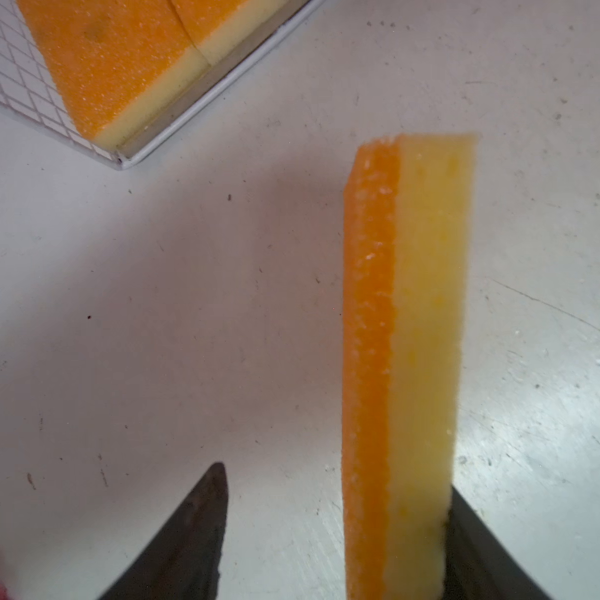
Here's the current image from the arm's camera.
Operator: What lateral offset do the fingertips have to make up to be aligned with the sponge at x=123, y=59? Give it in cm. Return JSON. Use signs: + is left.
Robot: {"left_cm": 8.9}
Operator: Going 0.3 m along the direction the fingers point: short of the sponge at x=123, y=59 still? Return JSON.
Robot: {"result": false}
